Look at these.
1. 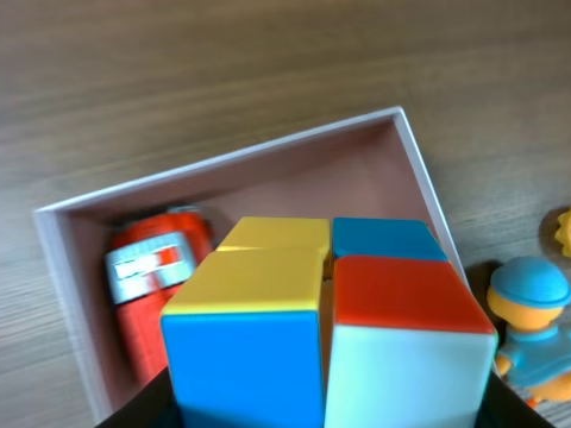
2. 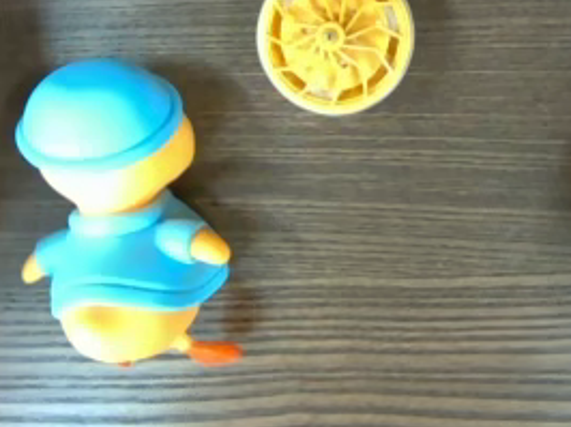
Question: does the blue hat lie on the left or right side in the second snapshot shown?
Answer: Left.

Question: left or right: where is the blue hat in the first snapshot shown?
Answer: Right.

